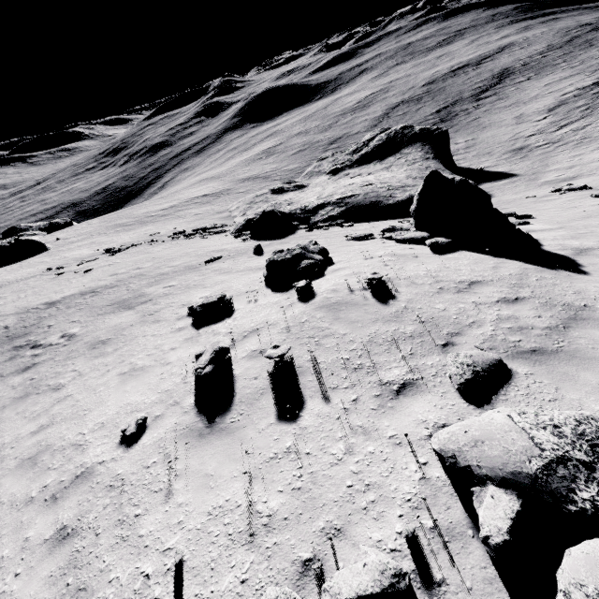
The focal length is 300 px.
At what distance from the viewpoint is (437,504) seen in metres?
3.25

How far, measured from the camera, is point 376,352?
5992 mm

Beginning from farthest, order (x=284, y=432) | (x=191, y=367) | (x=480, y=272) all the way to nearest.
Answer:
1. (x=480, y=272)
2. (x=191, y=367)
3. (x=284, y=432)

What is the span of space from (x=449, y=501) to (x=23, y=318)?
67.3ft

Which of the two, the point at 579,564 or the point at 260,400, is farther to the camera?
the point at 260,400

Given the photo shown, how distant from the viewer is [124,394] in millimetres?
7320

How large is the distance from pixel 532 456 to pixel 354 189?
2555 centimetres

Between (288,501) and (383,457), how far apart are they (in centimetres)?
132

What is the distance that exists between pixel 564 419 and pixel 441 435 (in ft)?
4.80

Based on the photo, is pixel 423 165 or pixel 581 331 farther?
pixel 423 165

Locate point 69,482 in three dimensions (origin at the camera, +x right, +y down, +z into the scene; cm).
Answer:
(-405, 322, 528)

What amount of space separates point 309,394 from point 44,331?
1430 centimetres

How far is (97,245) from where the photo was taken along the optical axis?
32.9m

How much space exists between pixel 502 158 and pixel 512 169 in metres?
5.49

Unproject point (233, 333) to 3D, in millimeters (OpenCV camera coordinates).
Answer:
(-1783, 923, 8094)

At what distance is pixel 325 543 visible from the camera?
3154 mm

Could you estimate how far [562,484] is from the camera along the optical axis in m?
2.95

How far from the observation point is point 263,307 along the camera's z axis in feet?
29.3

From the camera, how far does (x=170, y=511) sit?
4.03 meters

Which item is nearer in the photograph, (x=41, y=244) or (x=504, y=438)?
(x=504, y=438)

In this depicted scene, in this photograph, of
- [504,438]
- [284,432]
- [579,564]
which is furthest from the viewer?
[284,432]

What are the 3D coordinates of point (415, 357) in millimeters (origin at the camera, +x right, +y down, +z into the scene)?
(2187, 1089, 5668)

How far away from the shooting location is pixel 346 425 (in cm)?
457
